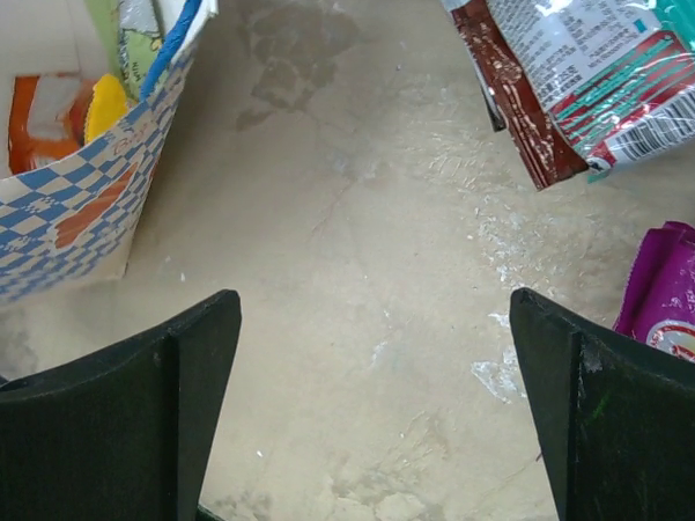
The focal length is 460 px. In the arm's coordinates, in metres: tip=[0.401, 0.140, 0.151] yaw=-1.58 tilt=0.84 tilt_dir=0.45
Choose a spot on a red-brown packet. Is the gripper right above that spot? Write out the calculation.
Red-brown packet: pixel (520, 117)
Where the gripper would land: (477, 242)
Gap right in the image ~ 0.029 m
Gap up in the image ~ 0.065 m
Image right, in the arm's axes = (cos(yaw), sin(yaw)) = (cos(-1.58), sin(-1.58)) = (-0.009, -1.000)
Image up, in the arm's axes = (-sin(yaw), cos(yaw)) = (1.000, -0.009)
Move = gap right * image right + gap up * image up = 0.029 * (-0.009, -1.000) + 0.065 * (1.000, -0.009) = (0.065, -0.030) m
Goal = tip + move = (0.401, 0.140) + (0.065, -0.030) = (0.466, 0.110) m
Distance to move = sqrt(0.065**2 + (-0.030)**2) = 0.072 m
Lined up (within 0.02 m)? 0.072 >= 0.02, so no
